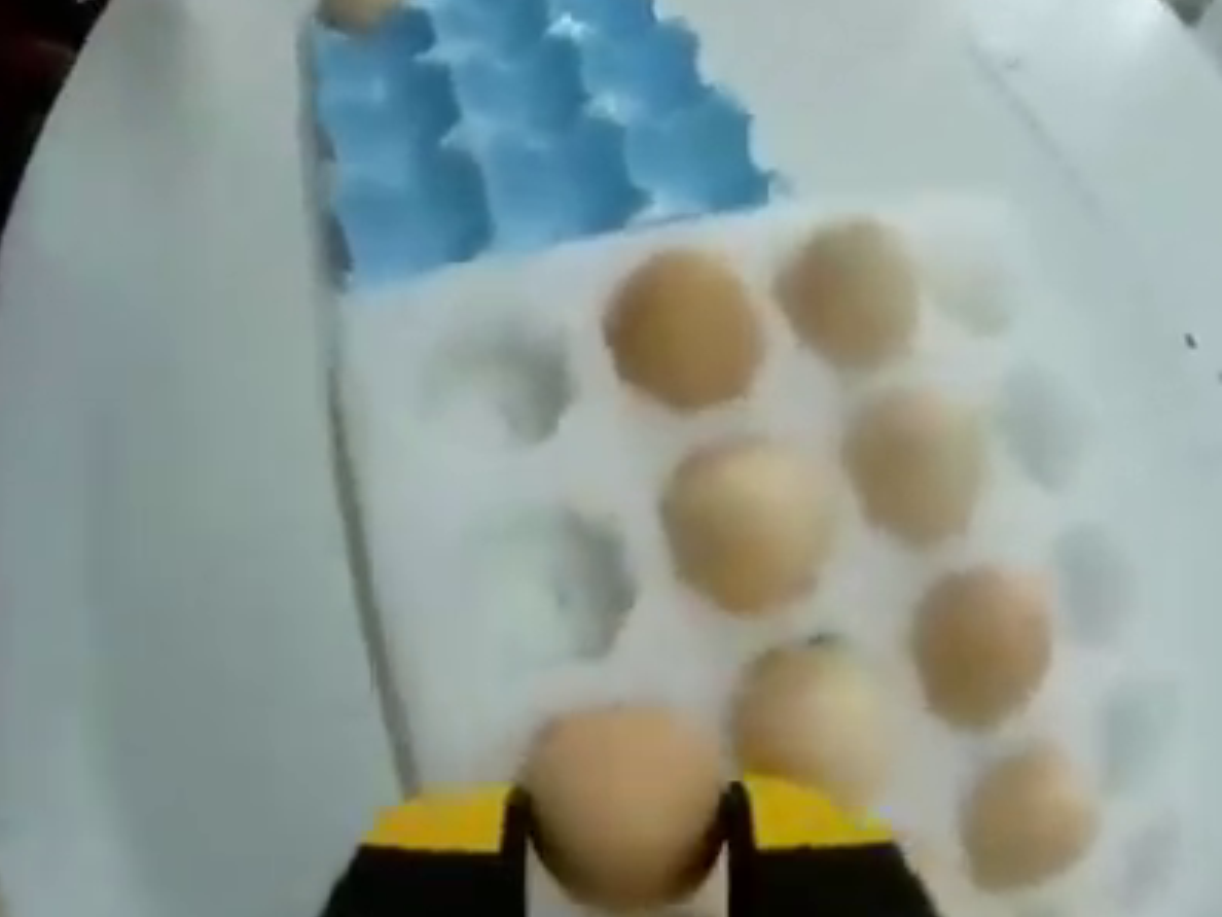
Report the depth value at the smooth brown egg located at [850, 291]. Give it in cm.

16 centimeters

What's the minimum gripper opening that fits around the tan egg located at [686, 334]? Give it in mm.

39 millimeters

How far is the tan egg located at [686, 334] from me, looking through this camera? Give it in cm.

16 centimeters

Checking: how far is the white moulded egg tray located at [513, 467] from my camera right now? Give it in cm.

15 centimeters

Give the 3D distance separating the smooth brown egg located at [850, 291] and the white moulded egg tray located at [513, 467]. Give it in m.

0.10 meters

